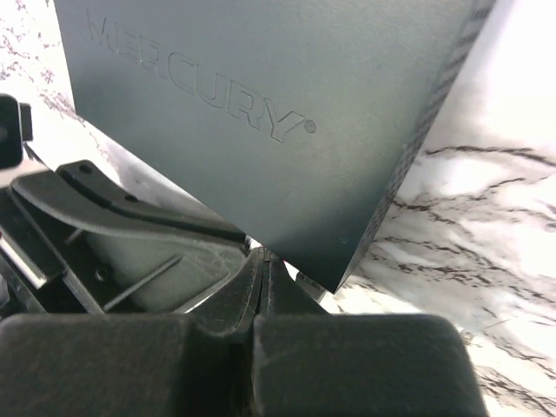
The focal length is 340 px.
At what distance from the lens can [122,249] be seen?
168 millimetres

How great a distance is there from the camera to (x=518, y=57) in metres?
0.080

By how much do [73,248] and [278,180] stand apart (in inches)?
4.80

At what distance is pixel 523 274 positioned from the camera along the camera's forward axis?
0.334 ft

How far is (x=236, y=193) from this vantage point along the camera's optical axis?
0.119 meters

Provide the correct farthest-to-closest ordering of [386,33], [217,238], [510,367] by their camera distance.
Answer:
1. [217,238]
2. [510,367]
3. [386,33]

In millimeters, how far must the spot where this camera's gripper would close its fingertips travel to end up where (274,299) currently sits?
61

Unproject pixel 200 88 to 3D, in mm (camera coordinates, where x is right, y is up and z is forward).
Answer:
(-26, 39, 108)

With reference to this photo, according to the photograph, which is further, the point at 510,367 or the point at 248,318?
the point at 510,367

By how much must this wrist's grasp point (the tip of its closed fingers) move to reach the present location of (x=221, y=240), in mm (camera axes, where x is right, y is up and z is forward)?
(-22, 6, 10)

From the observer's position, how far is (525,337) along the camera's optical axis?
110mm

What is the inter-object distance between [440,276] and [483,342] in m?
0.029

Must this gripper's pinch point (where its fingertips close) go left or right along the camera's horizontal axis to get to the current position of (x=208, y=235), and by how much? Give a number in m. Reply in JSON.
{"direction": "left", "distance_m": 0.028}

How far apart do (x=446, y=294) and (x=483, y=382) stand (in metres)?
0.040

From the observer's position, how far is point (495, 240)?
102mm

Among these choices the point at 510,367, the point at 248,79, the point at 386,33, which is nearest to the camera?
the point at 386,33

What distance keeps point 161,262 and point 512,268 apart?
143 millimetres

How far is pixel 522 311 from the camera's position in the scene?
107 mm

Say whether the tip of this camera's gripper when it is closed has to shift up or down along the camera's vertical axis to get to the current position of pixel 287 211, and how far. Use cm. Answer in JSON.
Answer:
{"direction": "up", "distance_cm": 1.9}

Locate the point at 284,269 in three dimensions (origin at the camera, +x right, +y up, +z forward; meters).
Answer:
(0.001, -0.020, 0.114)

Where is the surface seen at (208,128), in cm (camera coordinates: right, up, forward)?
(-2.4, 2.7, 11.4)

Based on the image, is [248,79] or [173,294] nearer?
[248,79]

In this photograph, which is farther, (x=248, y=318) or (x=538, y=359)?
(x=538, y=359)

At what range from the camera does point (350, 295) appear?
0.150m

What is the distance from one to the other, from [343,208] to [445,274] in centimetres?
5.0

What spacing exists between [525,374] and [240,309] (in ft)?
0.346

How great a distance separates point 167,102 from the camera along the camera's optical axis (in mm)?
121
